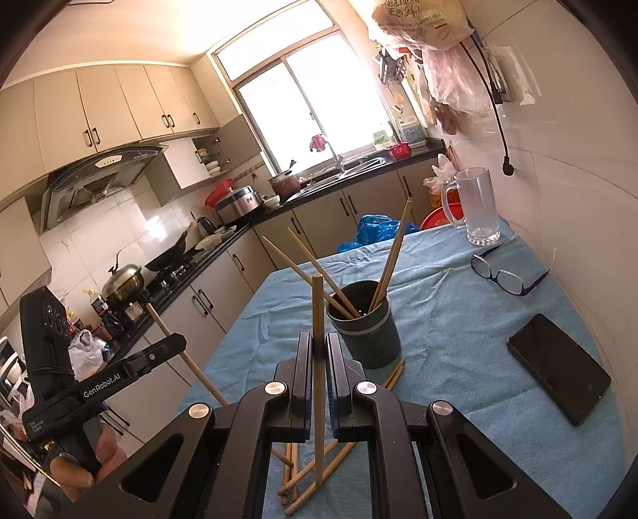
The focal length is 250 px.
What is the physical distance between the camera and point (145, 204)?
1.47m

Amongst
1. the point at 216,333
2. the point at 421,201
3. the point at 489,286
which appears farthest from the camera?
the point at 421,201

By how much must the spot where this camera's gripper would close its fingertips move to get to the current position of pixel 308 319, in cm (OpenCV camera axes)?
(-1.4, 5.2, 36.1)

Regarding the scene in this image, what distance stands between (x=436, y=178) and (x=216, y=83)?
2092 millimetres

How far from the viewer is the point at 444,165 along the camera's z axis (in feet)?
3.26

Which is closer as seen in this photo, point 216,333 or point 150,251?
point 216,333

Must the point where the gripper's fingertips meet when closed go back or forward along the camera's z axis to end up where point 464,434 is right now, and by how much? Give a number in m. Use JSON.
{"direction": "back", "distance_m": 0.081}

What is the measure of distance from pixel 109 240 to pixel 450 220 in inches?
70.01

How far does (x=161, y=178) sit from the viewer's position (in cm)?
146.6

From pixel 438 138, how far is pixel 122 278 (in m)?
1.96

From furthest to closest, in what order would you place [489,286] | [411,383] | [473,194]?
[473,194], [489,286], [411,383]

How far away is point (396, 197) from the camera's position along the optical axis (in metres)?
1.39

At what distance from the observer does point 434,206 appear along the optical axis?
114.4 centimetres

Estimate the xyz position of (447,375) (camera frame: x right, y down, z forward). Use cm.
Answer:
(16.5, 12.2, 25.3)

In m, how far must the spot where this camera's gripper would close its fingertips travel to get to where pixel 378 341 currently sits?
0.19

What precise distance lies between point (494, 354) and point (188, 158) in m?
2.08

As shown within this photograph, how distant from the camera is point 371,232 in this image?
99.4 centimetres

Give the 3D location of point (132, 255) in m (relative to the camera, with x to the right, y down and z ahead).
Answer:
(-1.227, -0.137, 1.321)

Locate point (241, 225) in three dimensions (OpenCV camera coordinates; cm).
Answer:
(-55.0, -37.8, 175.1)

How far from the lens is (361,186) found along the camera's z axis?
141.8 cm

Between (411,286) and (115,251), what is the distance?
1.67 m

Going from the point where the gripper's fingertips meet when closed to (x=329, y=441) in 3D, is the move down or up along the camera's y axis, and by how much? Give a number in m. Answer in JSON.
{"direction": "down", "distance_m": 0.163}

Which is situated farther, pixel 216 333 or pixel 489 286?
pixel 216 333

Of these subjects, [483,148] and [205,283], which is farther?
[205,283]

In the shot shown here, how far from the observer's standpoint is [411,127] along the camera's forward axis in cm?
144.2

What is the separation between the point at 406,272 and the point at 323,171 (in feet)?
5.73

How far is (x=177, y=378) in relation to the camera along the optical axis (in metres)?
0.94
